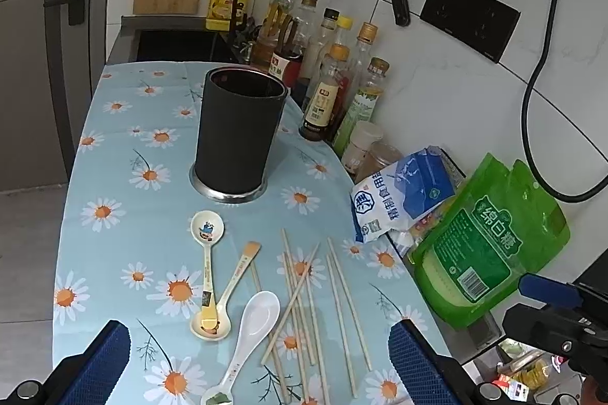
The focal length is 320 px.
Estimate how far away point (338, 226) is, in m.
0.472
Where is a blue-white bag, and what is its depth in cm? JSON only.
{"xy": [404, 194], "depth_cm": 44.7}
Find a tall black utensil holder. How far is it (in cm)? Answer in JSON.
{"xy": [238, 132], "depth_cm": 37.8}
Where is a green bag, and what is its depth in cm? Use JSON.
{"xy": [490, 241], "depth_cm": 33.1}
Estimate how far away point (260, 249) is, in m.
0.413
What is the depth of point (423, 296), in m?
0.420
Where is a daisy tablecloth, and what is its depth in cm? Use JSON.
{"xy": [116, 220], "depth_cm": 39.1}
